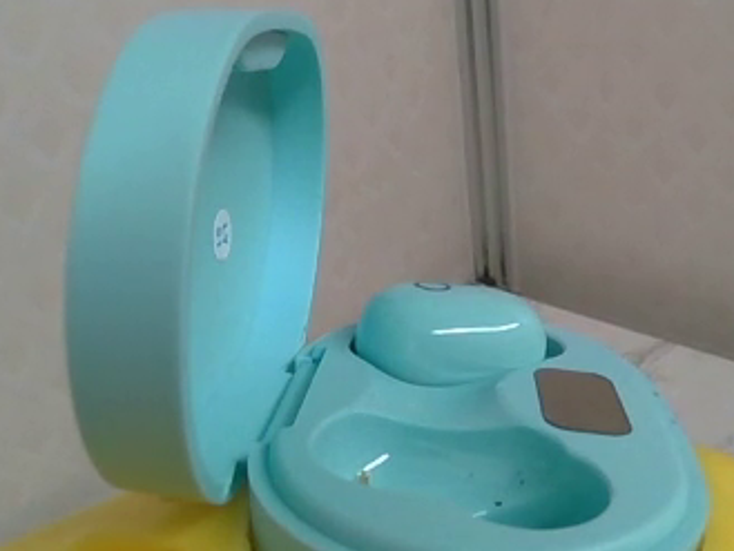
Q1. I need to know if the spot at <76, 549> is closer than 10 cm to the camera. Write 1 for yes and 0 for no.
A1. 1

Q2. Tell me if the spot at <268, 302> is beyond 4 cm from the camera. Write 1 for yes and 0 for no.
A2. 1

Q3. Is it more than 13 cm from the camera to the spot at <471, 505>? Write 1 for yes and 0 for no.
A3. 0

Q4. I want to know how far the spot at <105, 34> is from the camera. Reply in plain English.
A4. The depth of the spot at <105, 34> is 63.0 cm.

Q5. closest to cam between the spot at <581, 293> and the spot at <36, 119>? Reply in plain English.
A5. Of the spot at <36, 119> and the spot at <581, 293>, the one nearer the lens is the spot at <36, 119>.

Q6. From this vantage point, how far off is the spot at <36, 474>? Reply in plain English.
A6. From the viewpoint of this photo, the spot at <36, 474> is 68.8 cm away.

